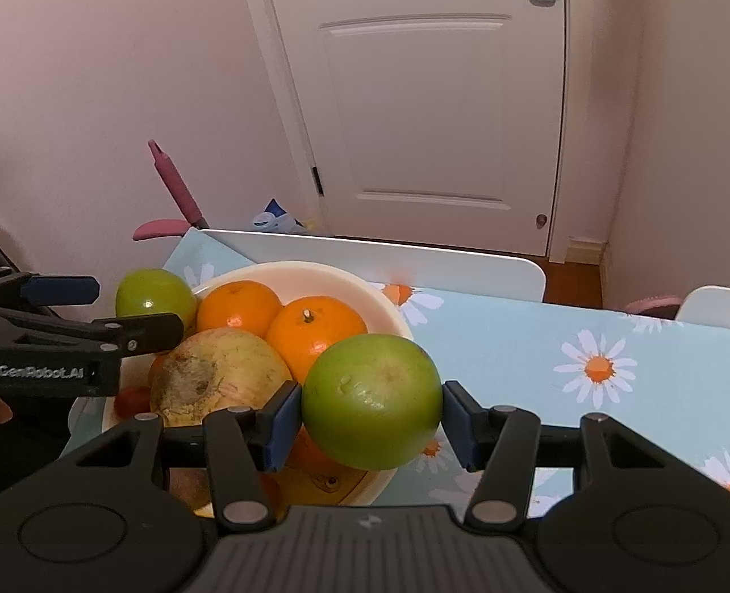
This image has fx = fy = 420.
Q: Quick one: depth of the table at (x=618, y=338) (centimetres)? No need to be exact.
A: 24 centimetres
Q: farther from camera: the cream bowl at (x=391, y=321) than the spot at (x=336, y=167)? Answer yes or no.
A: no
Q: I'd like the distance from the camera to the spot at (x=550, y=71). [centimetres] No need to be exact.
A: 86 centimetres
Q: is the spot at (x=643, y=107) nearer to camera compared to the spot at (x=334, y=472)
Answer yes or no.
A: no
Q: Quick one: depth of the spot at (x=391, y=492) (centimetres)? No need to be exact.
A: 21 centimetres
Q: Judge whether the spot at (x=678, y=26) lies more than 30 centimetres away from the camera. Answer yes or no.
A: yes
